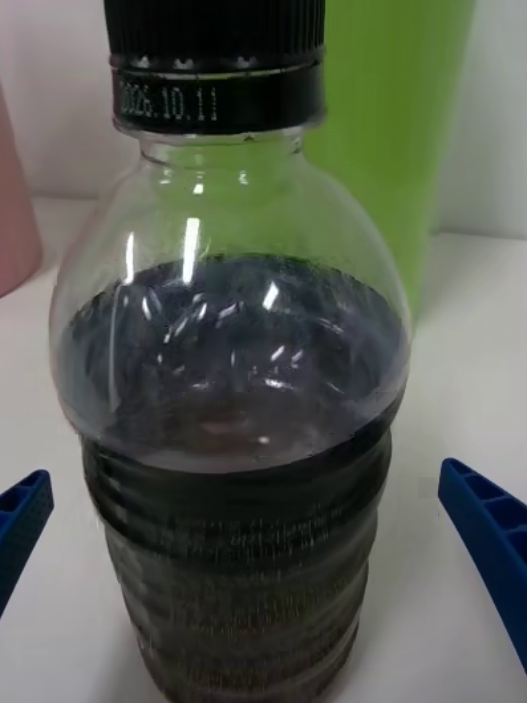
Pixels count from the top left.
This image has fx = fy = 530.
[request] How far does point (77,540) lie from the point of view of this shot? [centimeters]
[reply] Somewhere near 20.2 cm.
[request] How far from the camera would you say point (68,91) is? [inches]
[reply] It's 16.8 in away.
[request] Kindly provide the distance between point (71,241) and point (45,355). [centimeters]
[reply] About 15.2 cm, straight-line.
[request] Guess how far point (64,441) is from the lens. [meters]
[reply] About 0.243 m from the camera.
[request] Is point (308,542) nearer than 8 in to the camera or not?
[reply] Yes.
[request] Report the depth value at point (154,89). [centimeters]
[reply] Close to 6.7 cm.
